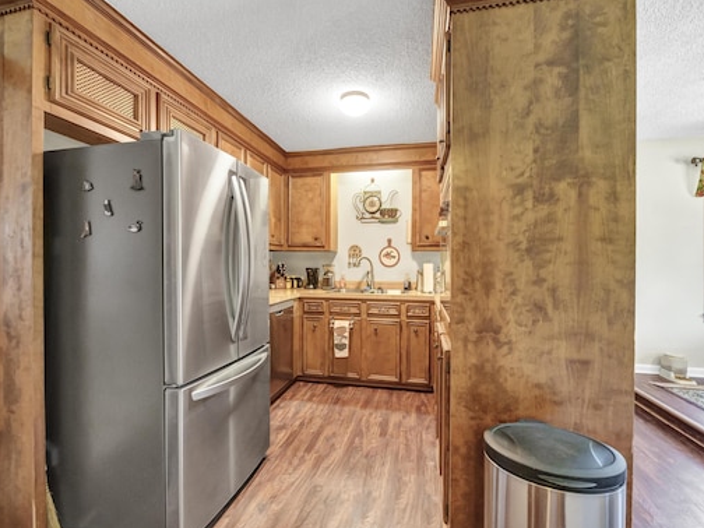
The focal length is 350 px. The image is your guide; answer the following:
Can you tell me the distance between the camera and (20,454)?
1.53m

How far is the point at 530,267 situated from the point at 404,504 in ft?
4.61

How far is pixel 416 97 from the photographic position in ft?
9.11

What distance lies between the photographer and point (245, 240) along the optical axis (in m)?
1.85

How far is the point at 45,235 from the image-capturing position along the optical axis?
165 centimetres

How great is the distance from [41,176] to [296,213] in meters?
2.78

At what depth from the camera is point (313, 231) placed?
4217mm

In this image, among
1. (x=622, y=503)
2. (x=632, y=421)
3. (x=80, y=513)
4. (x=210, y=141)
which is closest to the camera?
(x=622, y=503)

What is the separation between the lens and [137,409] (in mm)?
1521

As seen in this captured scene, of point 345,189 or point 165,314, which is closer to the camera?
point 165,314

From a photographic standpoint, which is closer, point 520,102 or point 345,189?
point 520,102

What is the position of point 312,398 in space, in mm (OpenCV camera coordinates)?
(-379, 1291, 3353)

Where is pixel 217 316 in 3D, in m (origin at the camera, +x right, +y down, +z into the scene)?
(-0.66, 0.26, 1.74)

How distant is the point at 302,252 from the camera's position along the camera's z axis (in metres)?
4.47

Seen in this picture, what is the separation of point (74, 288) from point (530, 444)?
1.99 meters

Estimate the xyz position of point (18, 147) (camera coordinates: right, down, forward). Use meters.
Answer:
(-1.44, -0.50, 1.56)

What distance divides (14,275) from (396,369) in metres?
2.98

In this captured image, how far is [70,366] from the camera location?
1607mm

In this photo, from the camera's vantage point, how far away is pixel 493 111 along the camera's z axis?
1434mm

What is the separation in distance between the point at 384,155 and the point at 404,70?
62.3 inches

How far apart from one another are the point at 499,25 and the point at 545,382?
4.72 ft

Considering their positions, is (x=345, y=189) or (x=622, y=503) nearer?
(x=622, y=503)

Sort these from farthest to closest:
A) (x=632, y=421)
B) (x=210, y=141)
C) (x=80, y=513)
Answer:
(x=210, y=141)
(x=80, y=513)
(x=632, y=421)
